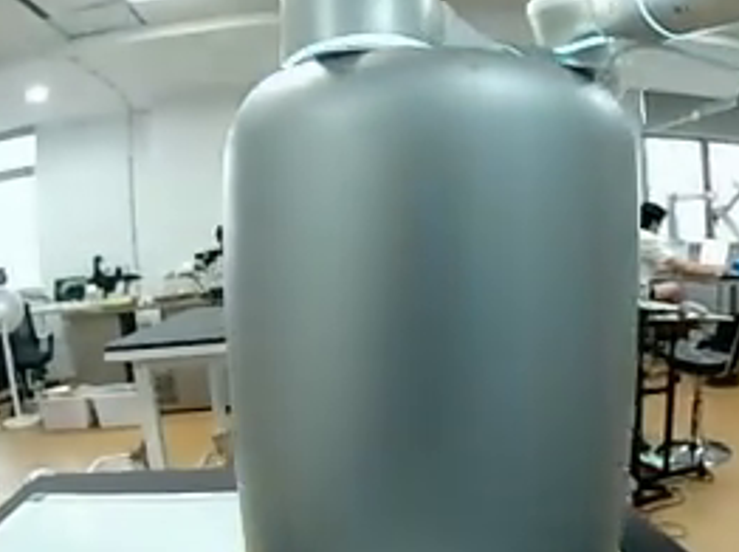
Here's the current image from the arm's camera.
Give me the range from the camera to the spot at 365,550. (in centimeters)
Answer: 6.6 cm or so.
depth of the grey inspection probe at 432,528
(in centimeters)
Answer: 6.5 cm.
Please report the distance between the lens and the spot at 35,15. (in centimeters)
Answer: Approximately 302.4 cm.
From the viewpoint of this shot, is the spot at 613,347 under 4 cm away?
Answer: nope
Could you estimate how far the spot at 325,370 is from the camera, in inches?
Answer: It's about 2.7 in away.
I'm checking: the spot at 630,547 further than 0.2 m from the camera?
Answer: yep
